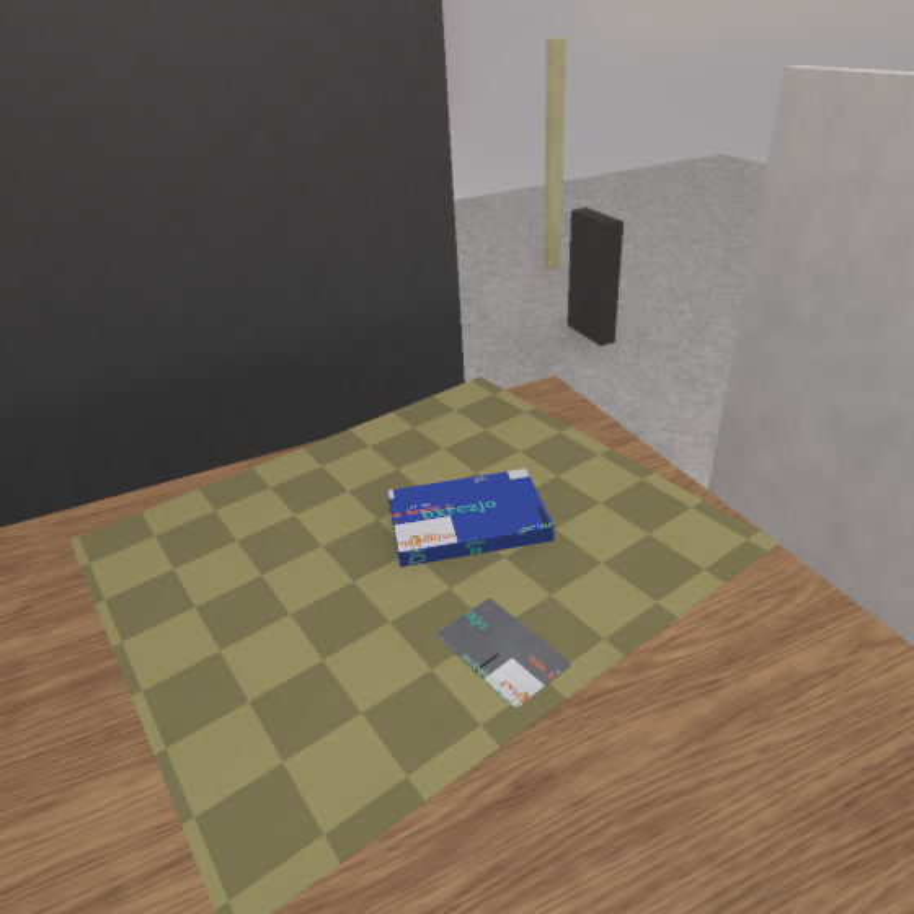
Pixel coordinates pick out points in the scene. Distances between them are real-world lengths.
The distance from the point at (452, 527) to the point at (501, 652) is 13 cm.
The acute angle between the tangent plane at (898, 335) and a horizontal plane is 90°.
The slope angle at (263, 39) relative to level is 90°.
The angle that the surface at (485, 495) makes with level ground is 0°.
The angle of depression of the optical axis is 34°.
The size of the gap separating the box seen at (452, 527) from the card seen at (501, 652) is 5 cm.
